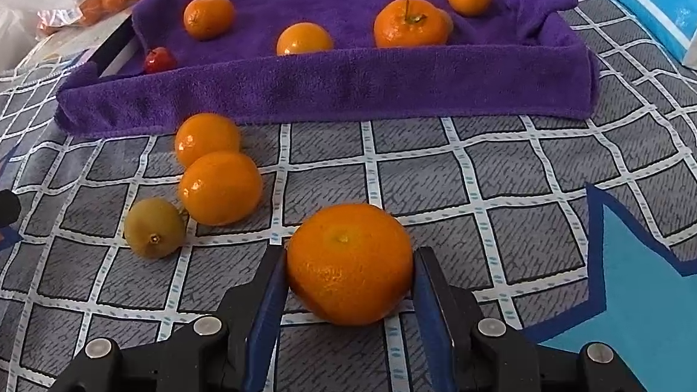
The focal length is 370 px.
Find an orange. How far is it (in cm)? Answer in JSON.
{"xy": [350, 256], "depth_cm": 10.1}
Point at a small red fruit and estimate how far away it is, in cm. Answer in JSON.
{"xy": [159, 59], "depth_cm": 22.8}
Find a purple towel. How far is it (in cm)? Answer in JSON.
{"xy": [522, 59], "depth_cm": 16.6}
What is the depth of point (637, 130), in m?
0.158
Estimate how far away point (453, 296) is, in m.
0.089
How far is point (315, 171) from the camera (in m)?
0.172
